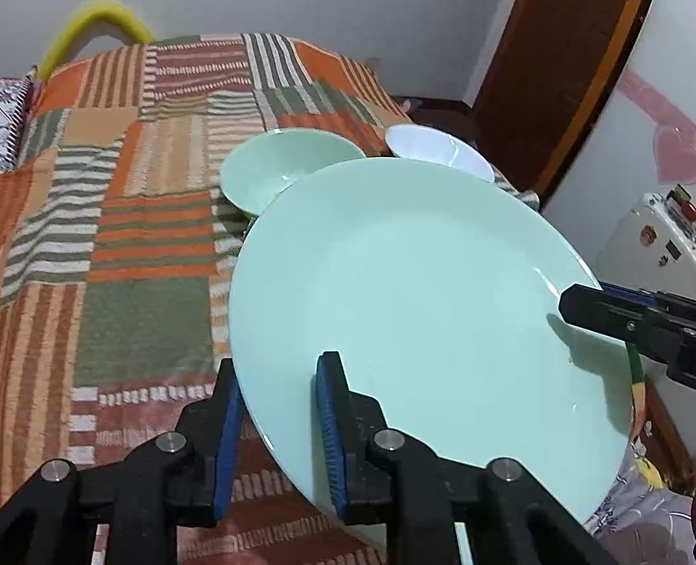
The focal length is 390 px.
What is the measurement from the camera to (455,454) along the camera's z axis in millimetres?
128

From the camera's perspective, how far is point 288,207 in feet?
0.492

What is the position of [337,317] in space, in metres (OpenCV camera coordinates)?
(-0.003, 0.012, 0.137)

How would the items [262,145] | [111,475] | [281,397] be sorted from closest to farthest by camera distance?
[111,475]
[281,397]
[262,145]

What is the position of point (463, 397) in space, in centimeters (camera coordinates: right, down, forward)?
(4.5, 4.3, 14.0)

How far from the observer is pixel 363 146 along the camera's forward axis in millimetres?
470

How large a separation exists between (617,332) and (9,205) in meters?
0.606

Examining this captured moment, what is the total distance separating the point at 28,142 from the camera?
1.394 ft

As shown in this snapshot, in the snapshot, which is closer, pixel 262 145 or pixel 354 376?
pixel 354 376

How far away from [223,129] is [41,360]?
0.371m

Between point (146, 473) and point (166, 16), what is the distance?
1549mm

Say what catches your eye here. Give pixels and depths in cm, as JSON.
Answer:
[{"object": "plate", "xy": [418, 320], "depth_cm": 15.1}]

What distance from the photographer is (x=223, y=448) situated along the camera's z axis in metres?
0.077

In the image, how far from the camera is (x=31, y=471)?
164mm

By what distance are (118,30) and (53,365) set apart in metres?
1.368

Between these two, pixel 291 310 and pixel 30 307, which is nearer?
pixel 291 310

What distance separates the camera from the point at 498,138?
215.9 cm

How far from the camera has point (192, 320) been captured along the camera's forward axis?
0.280 metres
